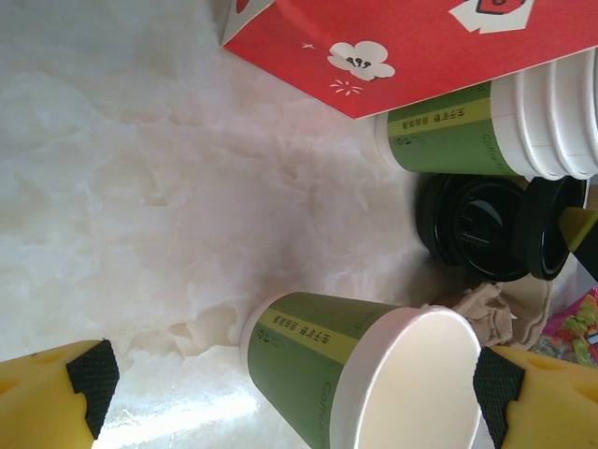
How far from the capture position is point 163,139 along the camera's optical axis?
0.19m

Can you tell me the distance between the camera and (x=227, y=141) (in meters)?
0.21

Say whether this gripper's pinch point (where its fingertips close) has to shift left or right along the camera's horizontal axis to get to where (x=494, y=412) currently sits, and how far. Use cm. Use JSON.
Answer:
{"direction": "right", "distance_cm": 4.8}

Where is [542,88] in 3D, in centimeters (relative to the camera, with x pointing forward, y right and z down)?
(17.5, 12.1, -6.7)

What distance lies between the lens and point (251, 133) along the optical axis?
0.726 feet

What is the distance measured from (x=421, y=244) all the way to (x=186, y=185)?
0.21 m

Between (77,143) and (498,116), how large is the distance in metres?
0.21

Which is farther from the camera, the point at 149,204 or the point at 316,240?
the point at 316,240

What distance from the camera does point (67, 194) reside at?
16.7 centimetres

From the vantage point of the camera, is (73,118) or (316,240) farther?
(316,240)

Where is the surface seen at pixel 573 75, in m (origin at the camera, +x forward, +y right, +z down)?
(0.165, 0.128, -0.069)

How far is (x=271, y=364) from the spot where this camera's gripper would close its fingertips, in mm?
100

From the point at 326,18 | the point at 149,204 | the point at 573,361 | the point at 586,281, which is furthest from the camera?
the point at 586,281

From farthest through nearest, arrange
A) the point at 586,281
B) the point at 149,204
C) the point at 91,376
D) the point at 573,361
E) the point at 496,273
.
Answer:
the point at 586,281 > the point at 573,361 > the point at 496,273 > the point at 149,204 > the point at 91,376

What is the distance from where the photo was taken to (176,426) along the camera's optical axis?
0.20 m

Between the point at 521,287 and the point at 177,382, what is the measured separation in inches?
14.23

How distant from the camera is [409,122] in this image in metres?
0.25

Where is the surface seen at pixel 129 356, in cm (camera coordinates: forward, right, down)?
(18.6, -8.3, 6.6)

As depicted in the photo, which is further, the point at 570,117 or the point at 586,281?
the point at 586,281

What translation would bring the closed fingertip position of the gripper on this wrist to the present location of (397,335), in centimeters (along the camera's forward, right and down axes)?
(4.3, 3.8, 0.6)

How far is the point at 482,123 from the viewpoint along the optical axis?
0.675 ft

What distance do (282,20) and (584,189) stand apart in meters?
0.26

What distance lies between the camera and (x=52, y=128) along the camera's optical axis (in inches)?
6.41

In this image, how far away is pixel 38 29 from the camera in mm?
158

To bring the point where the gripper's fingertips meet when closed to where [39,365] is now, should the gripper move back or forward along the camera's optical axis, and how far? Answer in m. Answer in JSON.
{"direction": "back", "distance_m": 0.017}

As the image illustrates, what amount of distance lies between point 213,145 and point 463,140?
149 millimetres

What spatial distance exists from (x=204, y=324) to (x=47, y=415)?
0.14m
